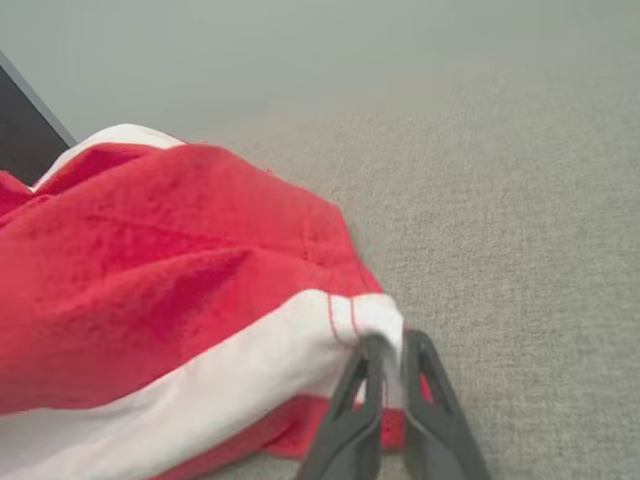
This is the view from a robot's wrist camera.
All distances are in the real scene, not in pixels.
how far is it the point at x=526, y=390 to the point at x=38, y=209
Around 15 centimetres, point to point.
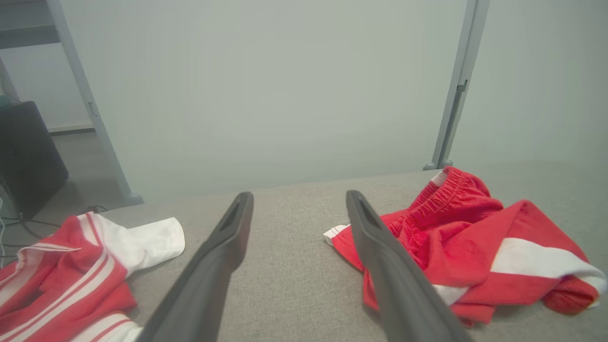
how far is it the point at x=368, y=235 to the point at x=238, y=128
Around 60 centimetres, point to point.
